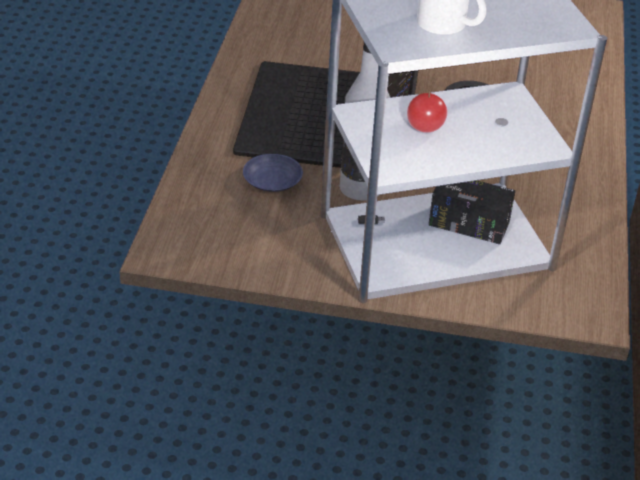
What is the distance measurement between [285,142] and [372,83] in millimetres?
287

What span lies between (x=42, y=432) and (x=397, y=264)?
3.050 ft

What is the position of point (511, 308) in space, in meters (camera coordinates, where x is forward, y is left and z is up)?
(2.004, -0.305, -0.109)

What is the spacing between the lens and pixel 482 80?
250.6cm

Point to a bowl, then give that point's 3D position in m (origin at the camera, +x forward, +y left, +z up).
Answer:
[272, 172], at (2.241, 0.085, 0.120)

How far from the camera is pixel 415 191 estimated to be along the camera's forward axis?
222.4 centimetres

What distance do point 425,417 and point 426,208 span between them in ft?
2.10

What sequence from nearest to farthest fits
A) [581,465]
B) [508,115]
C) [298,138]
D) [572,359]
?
1. [508,115]
2. [298,138]
3. [581,465]
4. [572,359]

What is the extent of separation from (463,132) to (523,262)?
0.824 ft

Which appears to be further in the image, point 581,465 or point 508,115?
point 581,465

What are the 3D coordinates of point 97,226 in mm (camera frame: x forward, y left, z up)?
(3063, 541, 33)

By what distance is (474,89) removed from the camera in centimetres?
206.6

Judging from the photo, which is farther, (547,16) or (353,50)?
(353,50)

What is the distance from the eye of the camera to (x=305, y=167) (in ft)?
7.42

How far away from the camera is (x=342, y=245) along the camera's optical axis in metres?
2.08

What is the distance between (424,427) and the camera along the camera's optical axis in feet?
8.59

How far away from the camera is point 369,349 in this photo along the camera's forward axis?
2783mm

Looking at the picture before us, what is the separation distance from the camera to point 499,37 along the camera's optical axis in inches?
70.25
